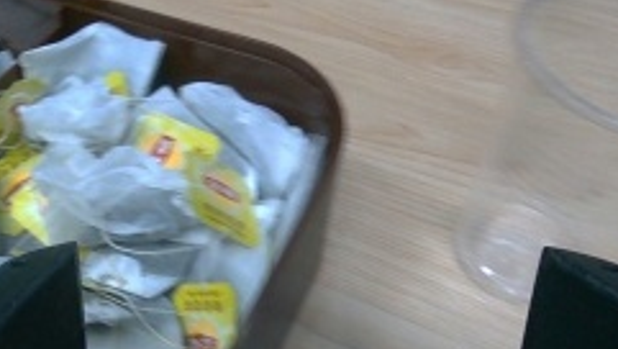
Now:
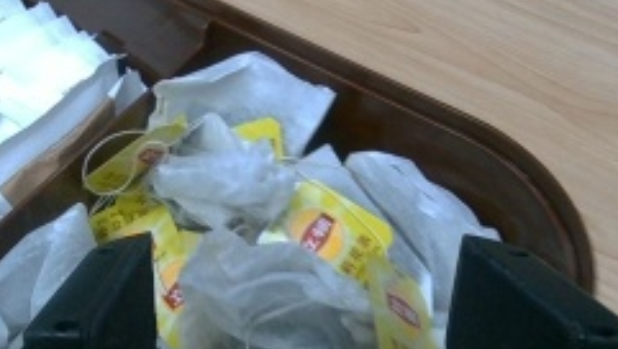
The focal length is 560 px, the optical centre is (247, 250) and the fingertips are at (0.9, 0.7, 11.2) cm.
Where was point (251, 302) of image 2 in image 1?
[99, 195]
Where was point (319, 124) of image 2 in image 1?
[154, 69]
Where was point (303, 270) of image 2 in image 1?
[135, 165]
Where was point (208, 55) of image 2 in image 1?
[64, 31]
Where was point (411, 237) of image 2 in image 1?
[235, 143]
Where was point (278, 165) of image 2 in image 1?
[112, 96]
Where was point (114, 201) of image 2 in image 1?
[2, 155]
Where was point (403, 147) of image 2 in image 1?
[228, 79]
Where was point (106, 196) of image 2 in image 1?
out of view
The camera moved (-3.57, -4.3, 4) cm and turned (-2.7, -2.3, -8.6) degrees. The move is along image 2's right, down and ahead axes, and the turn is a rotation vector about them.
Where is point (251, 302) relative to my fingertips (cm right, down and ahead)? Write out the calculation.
Same point in image 1: (99, 195)
Lens distortion: small
Without the rotation = (99, 195) rotated by (2.7, 2.3, 8.6) degrees = (134, 149)
Parallax in y = 149 − 302 = -153 px
Pixels from centre = 149 − 250 = -101 px
Depth = (focal length × move down − pixels from centre × move ahead) / parallax = (560 × (-4.3) − (-101) × 4) / (-153) = (-2408 − (-404)) / (-153) = -2004 / (-153) = 13.1 cm
Right of the camera = (x − centre x) × depth / focal length = (251 − 247) × 13.1 / 560 = 0.1 cm
Down from the camera = (y − centre y) × depth / focal length = (302 − 250) × 13.1 / 560 = 1.2 cm
Offset = (right, down, depth) − fingertips = (0.1, 1.2, 13.1) − (0.9, 0.7, 11.2) = (-0.8, 0.5, 1.9) cm
Would the fingertips close on that exact spot? no
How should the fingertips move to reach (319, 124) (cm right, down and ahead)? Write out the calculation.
Same point in image 1: (154, 69)
Lens distortion: small
Without the rotation = (154, 69) rotated by (2.7, 2.3, 8.6) degrees = (206, 30)
Parallax in x = 206 − 319 = -113 px
Pixels from centre = 206 − 247 = -41 px
Depth = (focal length × move right − pixels from centre × move ahead) / parallax = (560 × (-3.57) − (-41) × 4) / (-113) = (-1999.2 − (-164)) / (-113) = -1835.2 / (-113) = 16.2 cm
Right of the camera = (x − centre x) × depth / focal length = (319 − 247) × 16.2 / 560 = 2.1 cm
Down from the camera = (y − centre y) × depth / focal length = (124 − 250) × 16.2 / 560 = -3.6 cm
Offset = (right, down, depth) − fingertips = (2.1, -3.6, 16.2) − (0.9, 0.7, 11.2) = (1.2, -4.3, 5.0) cm
Would the fingertips close on that exact spot? no
